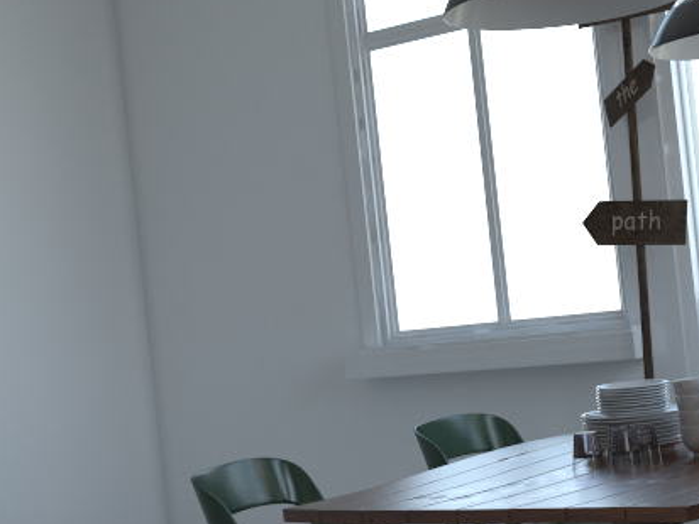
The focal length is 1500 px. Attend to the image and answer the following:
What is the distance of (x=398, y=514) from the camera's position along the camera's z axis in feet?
11.2

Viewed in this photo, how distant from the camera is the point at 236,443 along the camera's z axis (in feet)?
24.7

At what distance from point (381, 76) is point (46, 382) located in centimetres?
220

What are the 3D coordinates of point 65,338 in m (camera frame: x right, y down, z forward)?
(-1.40, 0.38, 7.44)

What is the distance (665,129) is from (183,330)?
2865mm

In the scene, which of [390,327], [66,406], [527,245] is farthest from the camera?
[66,406]

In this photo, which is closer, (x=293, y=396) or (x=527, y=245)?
(x=527, y=245)

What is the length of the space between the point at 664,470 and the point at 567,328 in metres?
2.67

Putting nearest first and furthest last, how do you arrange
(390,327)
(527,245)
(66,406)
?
1. (527,245)
2. (390,327)
3. (66,406)

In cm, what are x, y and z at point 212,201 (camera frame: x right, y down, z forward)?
(-69, -30, 756)

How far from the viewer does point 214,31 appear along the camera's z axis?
7.50m

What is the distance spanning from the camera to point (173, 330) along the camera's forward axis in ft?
25.5

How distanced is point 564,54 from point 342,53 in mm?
1141

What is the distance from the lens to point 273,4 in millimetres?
7257

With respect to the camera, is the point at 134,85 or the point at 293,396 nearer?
the point at 293,396

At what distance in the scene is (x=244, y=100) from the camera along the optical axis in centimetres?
740

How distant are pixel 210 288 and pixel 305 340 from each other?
659mm

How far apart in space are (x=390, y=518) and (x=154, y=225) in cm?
459

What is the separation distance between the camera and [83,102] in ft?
25.3

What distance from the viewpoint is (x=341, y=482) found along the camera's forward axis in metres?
7.11

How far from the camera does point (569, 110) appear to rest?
20.8 feet

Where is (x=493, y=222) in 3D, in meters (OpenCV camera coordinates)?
(0.63, -0.17, 6.58)

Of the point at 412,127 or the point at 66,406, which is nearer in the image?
the point at 412,127
